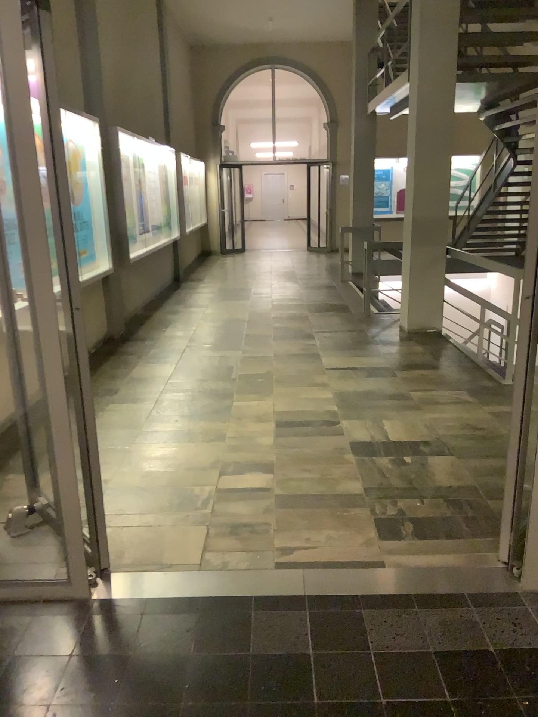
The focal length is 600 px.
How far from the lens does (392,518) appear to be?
276cm

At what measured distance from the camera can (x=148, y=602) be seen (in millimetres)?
2221

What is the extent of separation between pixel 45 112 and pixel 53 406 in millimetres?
986

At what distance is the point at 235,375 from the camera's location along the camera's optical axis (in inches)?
195

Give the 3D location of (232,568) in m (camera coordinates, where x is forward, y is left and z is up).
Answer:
(2.42, 0.14, -0.88)

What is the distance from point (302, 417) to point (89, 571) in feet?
6.49

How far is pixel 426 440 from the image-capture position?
3.63 metres

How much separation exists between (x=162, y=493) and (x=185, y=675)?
4.03ft

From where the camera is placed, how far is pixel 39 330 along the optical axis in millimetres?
2057

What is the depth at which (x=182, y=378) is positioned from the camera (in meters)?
4.91

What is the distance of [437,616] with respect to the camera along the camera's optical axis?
2.12 meters

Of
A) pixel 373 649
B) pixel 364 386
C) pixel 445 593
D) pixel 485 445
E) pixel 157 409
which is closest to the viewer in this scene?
pixel 373 649

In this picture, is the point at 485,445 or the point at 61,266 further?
the point at 485,445

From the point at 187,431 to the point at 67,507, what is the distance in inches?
67.5

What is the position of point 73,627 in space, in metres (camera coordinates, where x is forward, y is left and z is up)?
(2.11, 0.69, -0.98)

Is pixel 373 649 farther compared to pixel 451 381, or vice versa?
pixel 451 381

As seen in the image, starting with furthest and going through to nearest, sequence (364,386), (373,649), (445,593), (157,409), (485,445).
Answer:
(364,386) → (157,409) → (485,445) → (445,593) → (373,649)

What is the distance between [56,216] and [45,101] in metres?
0.36

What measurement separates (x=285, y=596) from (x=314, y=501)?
74 centimetres

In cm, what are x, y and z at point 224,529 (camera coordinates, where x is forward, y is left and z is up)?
(271, 20, -81)

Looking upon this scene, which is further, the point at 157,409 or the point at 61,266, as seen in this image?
the point at 157,409

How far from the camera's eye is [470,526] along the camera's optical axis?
2652 millimetres

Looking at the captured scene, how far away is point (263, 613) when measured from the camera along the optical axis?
2152 mm
